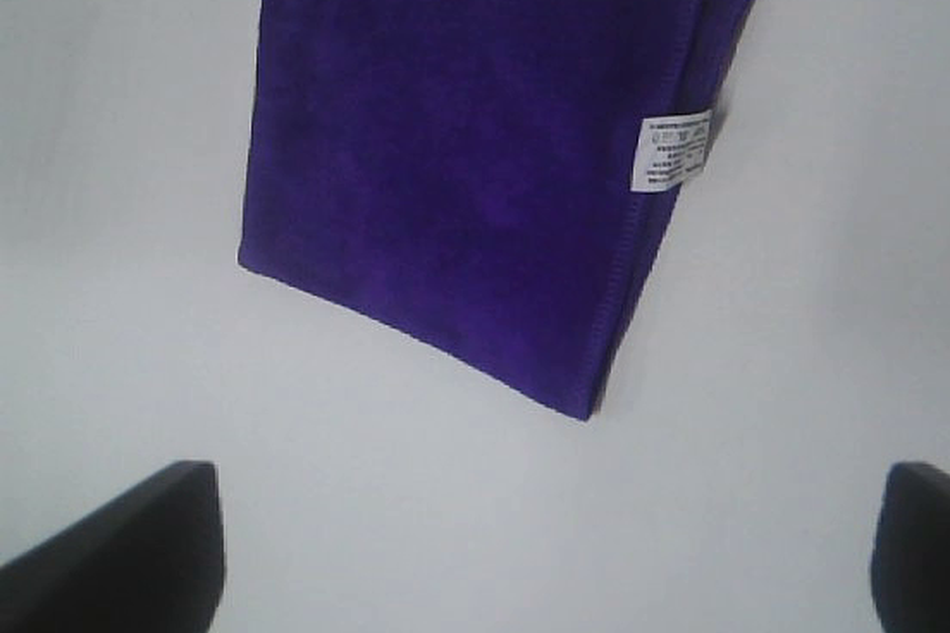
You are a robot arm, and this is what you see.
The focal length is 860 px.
Query: Would lining up on the white label mean heading right?
Result: Yes
Query: Would lining up on the purple towel seen at (460,73) mean heading right?
Result: No
Query: After a 30 cm push forward along its pointing axis, is the end effector still shy of the white label?
Result: No
